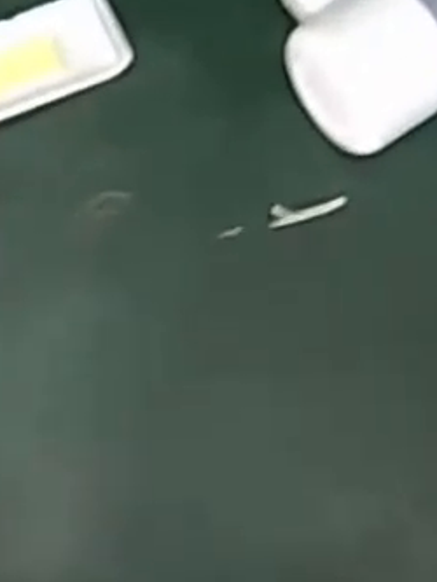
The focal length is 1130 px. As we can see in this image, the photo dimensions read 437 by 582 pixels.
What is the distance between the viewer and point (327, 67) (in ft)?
1.471

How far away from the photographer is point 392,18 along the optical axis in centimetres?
43.7

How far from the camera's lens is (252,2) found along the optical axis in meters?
0.477

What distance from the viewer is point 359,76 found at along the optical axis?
1.455 ft

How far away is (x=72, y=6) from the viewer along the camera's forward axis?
0.469 meters

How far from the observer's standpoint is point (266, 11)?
0.476 m

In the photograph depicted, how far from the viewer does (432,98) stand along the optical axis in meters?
0.445
